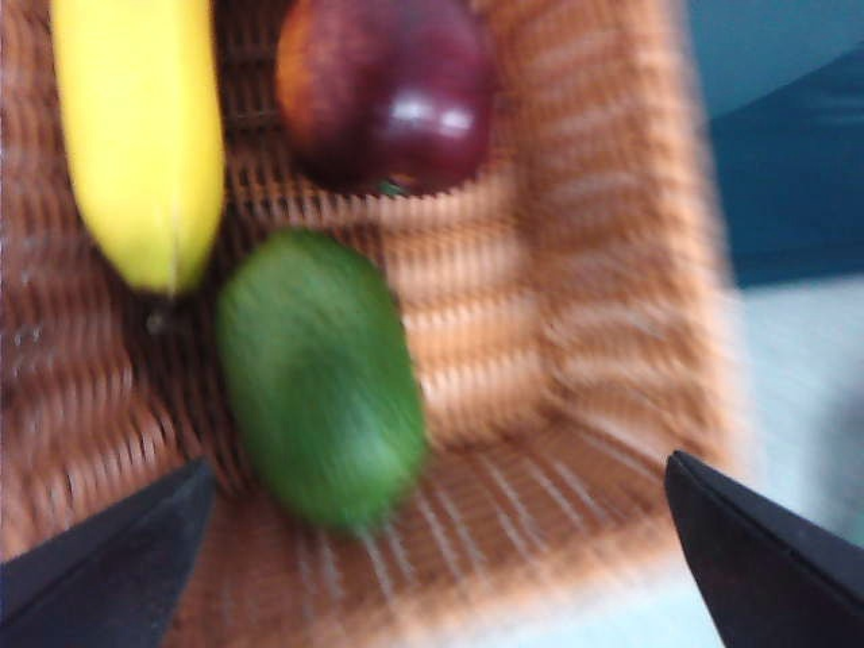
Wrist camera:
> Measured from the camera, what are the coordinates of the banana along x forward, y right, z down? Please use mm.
(153, -76, -47)
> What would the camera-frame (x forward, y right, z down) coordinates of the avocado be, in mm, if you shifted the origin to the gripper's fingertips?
(33, -32, -16)
